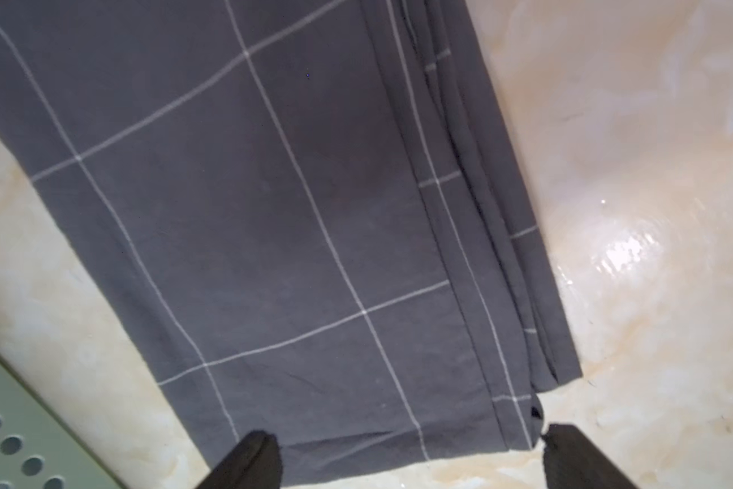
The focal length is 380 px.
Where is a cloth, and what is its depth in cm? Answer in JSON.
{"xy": [224, 73], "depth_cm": 14.3}
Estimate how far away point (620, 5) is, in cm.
12.8
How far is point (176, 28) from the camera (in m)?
0.141
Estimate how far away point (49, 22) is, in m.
0.145
